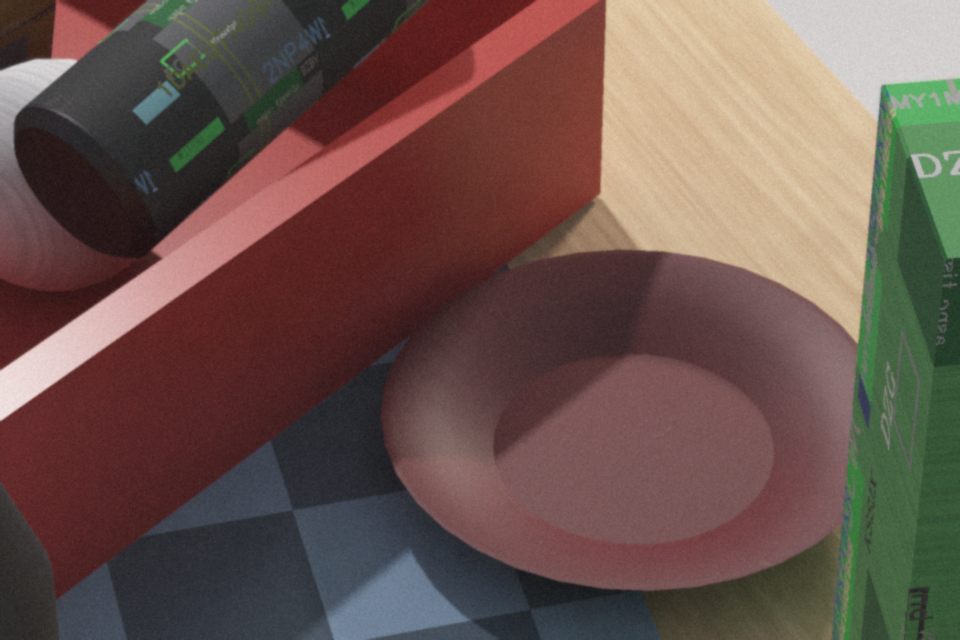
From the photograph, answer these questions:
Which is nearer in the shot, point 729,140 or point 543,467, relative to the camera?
point 543,467

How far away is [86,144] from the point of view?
1053mm

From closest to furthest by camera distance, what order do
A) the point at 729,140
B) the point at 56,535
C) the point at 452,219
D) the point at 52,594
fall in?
the point at 52,594 < the point at 56,535 < the point at 452,219 < the point at 729,140

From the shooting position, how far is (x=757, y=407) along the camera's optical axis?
111.1 cm

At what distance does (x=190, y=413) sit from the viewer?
1.068 metres

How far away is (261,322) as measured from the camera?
1075mm

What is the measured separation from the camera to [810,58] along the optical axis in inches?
49.06

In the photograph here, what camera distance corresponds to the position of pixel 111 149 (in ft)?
3.453

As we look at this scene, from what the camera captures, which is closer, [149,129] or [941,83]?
[941,83]

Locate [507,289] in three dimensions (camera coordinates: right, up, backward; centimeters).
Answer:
(0.8, 0.9, -113.2)

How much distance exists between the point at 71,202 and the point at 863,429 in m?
0.243

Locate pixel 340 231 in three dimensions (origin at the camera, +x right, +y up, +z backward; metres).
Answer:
(-0.039, 0.025, -1.086)

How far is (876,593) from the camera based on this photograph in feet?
3.192

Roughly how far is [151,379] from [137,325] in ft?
0.072

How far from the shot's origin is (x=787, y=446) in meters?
1.095

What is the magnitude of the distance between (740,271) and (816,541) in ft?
0.376

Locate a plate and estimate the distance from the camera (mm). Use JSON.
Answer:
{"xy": [626, 419], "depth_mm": 1107}

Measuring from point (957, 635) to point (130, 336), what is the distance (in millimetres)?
237
